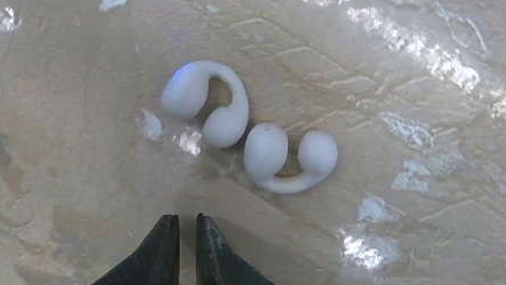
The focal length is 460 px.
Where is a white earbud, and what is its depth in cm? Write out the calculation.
Position in the image: (266, 145)
Edges: (243, 153), (333, 167)
Size in pixels = √((333 − 243)² + (167 − 153)²) = 91 px
True size ≈ 2.7 cm
Distance = focal length × true size ÷ size in pixels = 460 × 2.7 ÷ 91 = 13.6 cm
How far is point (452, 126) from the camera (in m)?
0.13
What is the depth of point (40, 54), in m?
0.15
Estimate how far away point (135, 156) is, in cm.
15.5
